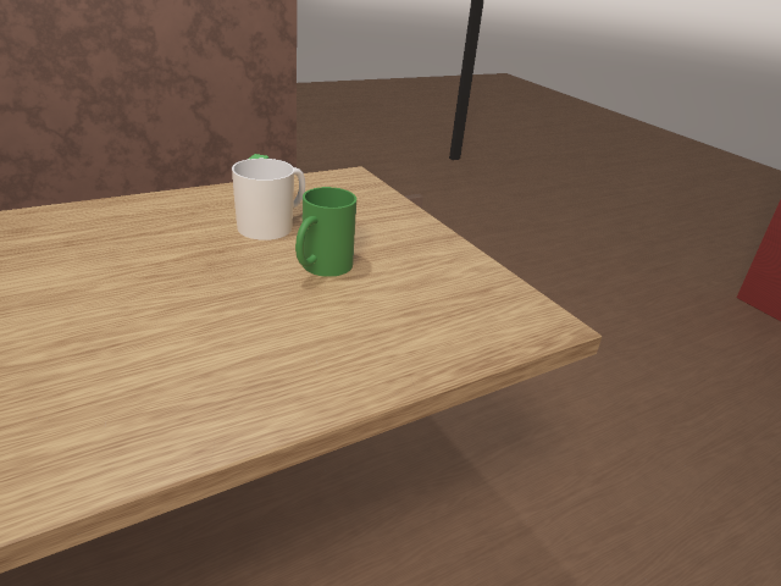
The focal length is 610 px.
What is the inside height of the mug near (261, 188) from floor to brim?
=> 0.09 m.
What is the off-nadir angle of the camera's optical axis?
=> 59 degrees.
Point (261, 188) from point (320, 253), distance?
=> 0.13 m.
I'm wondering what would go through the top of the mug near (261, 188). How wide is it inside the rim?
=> 0.08 m.
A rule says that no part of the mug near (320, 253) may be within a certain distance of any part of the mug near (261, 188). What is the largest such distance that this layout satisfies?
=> 0.06 m.
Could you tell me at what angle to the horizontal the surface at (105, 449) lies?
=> 0 degrees.
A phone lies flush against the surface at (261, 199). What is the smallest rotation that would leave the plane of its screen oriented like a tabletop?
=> 89 degrees.
